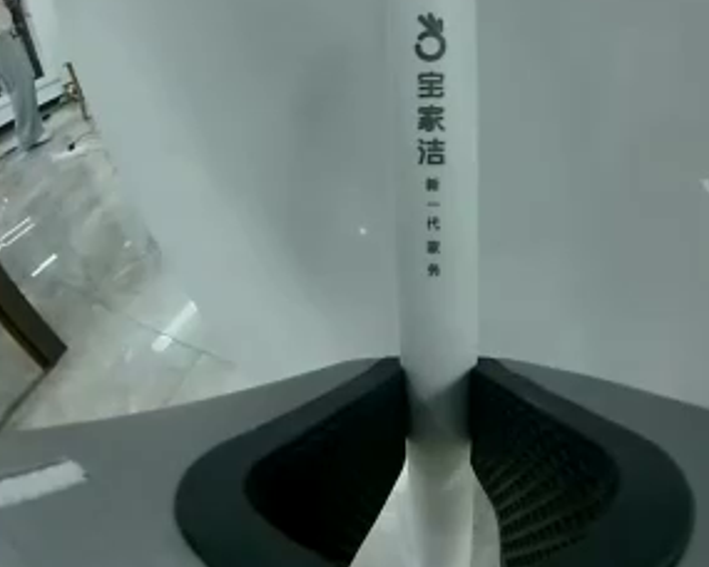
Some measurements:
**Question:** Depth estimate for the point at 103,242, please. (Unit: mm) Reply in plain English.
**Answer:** It's 978 mm away.

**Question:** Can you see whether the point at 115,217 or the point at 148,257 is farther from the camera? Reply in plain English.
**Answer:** It's the point at 115,217.

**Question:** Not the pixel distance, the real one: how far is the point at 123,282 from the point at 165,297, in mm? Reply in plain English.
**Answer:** I get 155 mm.

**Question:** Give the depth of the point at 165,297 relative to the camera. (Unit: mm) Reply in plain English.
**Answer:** 759 mm or so.

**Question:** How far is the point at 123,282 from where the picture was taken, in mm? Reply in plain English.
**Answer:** Roughly 825 mm.

